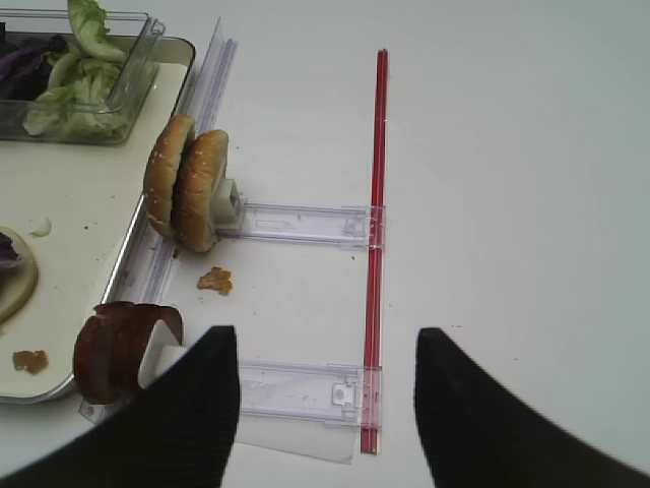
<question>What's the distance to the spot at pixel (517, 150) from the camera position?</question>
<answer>39.9 cm.</answer>
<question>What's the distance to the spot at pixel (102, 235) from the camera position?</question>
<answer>34.4 cm.</answer>
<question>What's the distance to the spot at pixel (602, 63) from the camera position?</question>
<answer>46.4 cm.</answer>
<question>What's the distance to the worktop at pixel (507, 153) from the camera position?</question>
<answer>39.7 cm.</answer>
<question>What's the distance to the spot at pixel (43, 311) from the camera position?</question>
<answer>31.1 cm.</answer>
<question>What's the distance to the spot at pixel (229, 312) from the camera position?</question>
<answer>31.4 cm.</answer>
